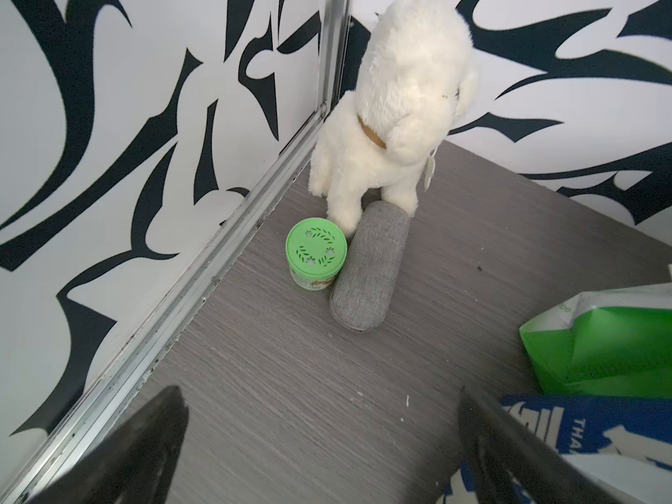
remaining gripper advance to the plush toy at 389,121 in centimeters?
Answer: roughly 20.1 centimeters
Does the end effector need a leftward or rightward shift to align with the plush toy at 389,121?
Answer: right
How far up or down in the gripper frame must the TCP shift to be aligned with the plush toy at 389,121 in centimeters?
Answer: 6.5 centimeters up
